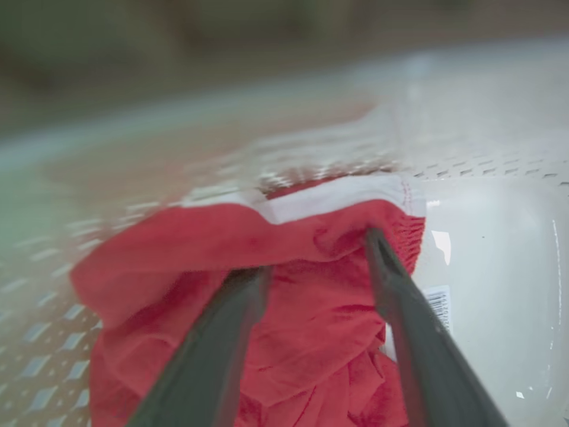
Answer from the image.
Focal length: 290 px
<question>What distance is point (551, 244) from the camera at? I need it in inches. Format: JSON</question>
<answer>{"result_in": 6.1}</answer>
<question>What's the depth to point (11, 377)? I need it in inches. Format: JSON</question>
<answer>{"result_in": 4.2}</answer>
<question>What distance is point (533, 327) from the camera at? I need it in inches. Format: JSON</question>
<answer>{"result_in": 6.5}</answer>
<question>Can you tell how far point (530, 210) is from the camera? I need it in inches. Format: JSON</question>
<answer>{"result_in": 6.2}</answer>
<question>Point (8, 362) is how far from the camera? I need it in inches. Format: JSON</question>
<answer>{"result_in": 4.2}</answer>
<question>What's the distance between point (533, 327) and point (530, 210)? I need it in inches. Format: JSON</question>
<answer>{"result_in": 3.1}</answer>
<question>distance from camera to point (536, 267)? I need it in inches. Format: JSON</question>
<answer>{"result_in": 6.4}</answer>
<question>Range to point (6, 362)? I need it in inches. Format: JSON</question>
<answer>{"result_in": 4.2}</answer>
